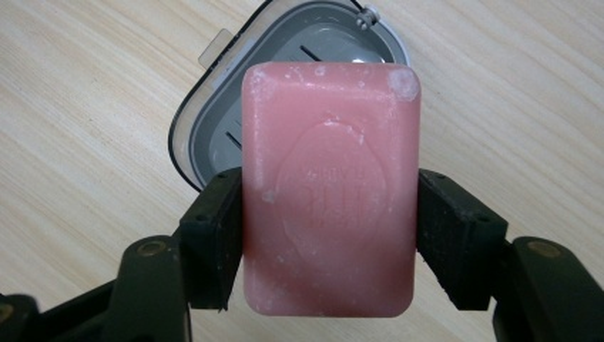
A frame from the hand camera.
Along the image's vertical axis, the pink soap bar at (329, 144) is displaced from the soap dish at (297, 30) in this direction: down.
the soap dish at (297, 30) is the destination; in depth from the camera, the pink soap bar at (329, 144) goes farther
